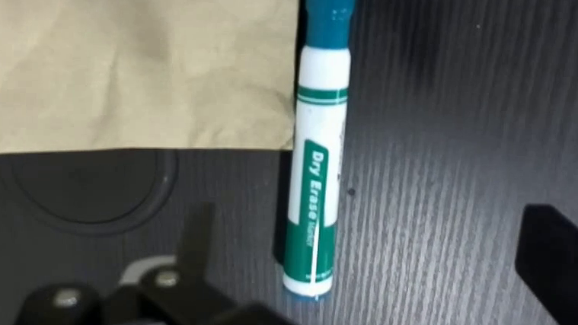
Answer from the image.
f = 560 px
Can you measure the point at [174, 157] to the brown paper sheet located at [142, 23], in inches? 2.1in
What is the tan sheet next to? The tan sheet is next to the dry erase marker.
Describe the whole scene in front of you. A white and green dry erase marker with a teal cap lies on a dark, finely ridged surface. A tan, slightly wrinkled sheet that looks like paper is at the upper left, beside the marker. Dark parts that look like my gripper show along the bottom and right edges.
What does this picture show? It shows a dry erase marker lying on a dark surface beside a tan, slightly wrinkled sheet, with dark gripper parts at the edges of the view.
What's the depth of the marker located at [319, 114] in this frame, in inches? 7.5in
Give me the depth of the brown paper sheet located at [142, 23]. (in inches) 7.5in
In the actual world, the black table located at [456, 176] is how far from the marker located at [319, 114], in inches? 2.7in
